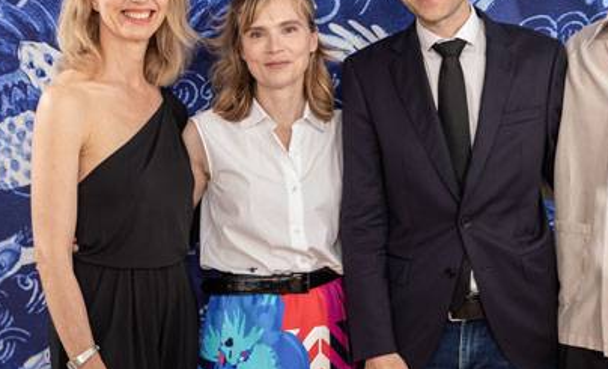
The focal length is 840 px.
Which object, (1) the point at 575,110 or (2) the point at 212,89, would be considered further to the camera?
(2) the point at 212,89

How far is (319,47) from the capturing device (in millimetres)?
2255

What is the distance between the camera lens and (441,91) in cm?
197

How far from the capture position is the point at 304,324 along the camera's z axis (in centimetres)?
200

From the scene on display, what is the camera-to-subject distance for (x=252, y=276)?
2.04m

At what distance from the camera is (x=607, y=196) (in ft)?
6.02

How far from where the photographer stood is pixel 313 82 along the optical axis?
216cm

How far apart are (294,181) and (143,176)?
358 millimetres

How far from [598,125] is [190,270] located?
1194 millimetres

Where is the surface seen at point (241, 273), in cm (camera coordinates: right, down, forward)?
(-15, 22, 205)

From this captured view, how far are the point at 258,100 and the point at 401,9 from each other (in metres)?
0.54

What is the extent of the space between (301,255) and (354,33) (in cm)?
71

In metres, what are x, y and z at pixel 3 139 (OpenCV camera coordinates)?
(-0.87, -0.13, 2.47)

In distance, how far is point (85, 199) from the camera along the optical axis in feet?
6.44

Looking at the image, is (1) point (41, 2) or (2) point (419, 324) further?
(1) point (41, 2)

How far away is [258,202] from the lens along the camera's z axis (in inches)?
80.5

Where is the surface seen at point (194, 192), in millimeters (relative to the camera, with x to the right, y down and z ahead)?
(-279, 19, 2164)

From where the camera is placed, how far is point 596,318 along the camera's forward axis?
1869mm

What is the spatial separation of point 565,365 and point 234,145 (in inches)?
37.8

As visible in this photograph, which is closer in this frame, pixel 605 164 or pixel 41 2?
pixel 605 164

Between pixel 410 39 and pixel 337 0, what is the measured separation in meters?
0.40
